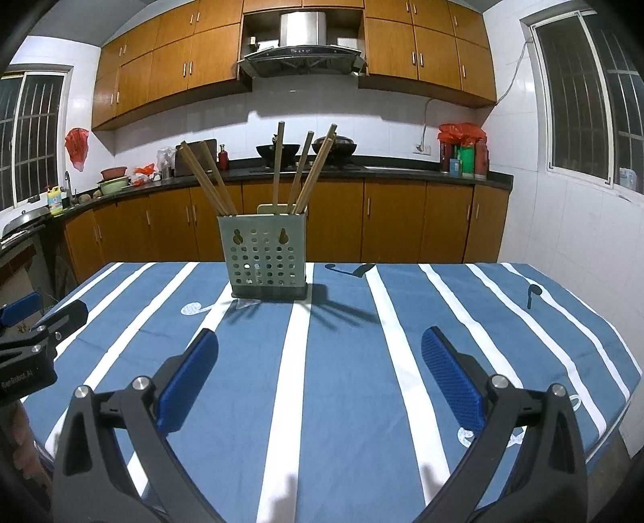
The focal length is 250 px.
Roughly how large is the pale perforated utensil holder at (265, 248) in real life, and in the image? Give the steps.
Actual size ≈ 15.5 cm
Edge pixels: (261, 205), (263, 299)
Apparent size = √((263 - 261)² + (299 - 205)²) = 94 px
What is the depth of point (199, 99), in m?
1.593
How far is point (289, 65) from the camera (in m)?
1.393
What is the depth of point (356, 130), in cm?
180.0
